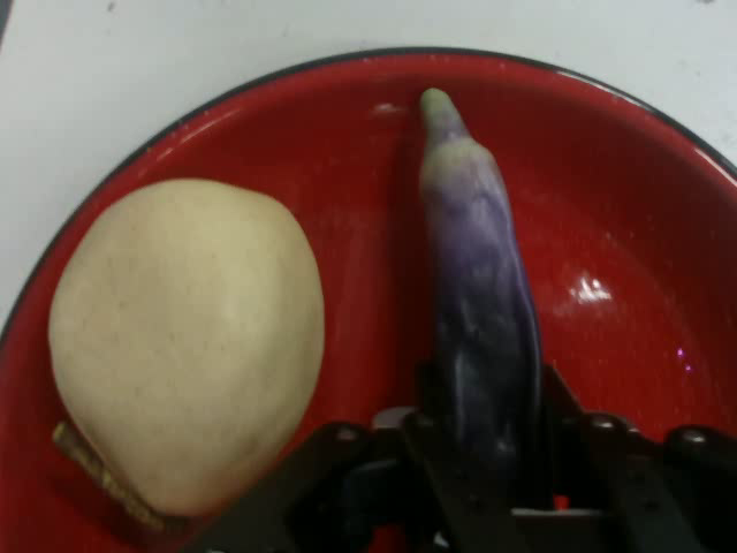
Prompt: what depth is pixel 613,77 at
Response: 24.1cm

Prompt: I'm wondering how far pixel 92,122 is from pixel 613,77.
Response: 18.3cm

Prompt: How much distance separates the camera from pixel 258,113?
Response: 21.8cm

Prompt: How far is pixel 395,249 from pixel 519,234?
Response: 4.1cm

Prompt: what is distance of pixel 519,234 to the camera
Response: 23.1cm

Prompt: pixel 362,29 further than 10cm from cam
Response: yep

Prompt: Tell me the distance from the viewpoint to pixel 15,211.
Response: 24.6cm

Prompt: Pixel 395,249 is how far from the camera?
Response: 23.2cm

